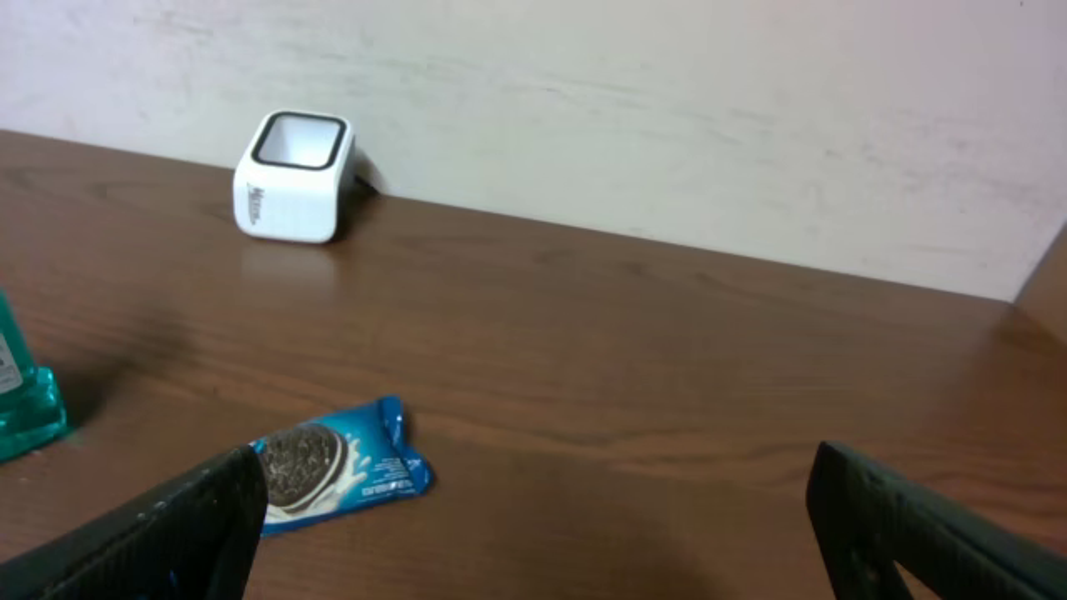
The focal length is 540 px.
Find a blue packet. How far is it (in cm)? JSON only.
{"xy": [342, 465], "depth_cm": 25.6}
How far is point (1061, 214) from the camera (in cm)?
57.4
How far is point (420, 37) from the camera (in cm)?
52.7
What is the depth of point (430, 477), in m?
0.293
